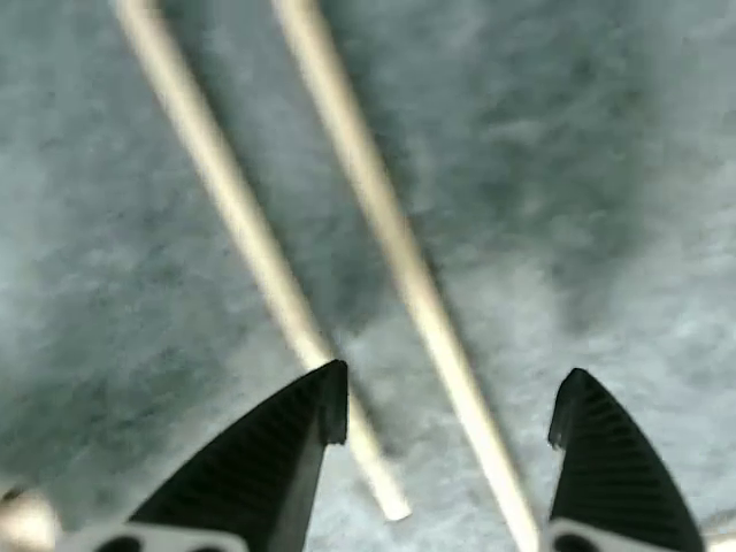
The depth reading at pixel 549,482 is 15.1 centimeters.
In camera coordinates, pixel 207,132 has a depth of 10.8 centimeters.
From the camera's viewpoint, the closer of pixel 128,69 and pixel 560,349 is pixel 128,69.
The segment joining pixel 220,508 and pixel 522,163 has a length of 9.0 centimeters.
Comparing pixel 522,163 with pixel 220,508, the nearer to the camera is pixel 220,508.
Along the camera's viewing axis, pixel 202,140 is 10.9 centimeters out.
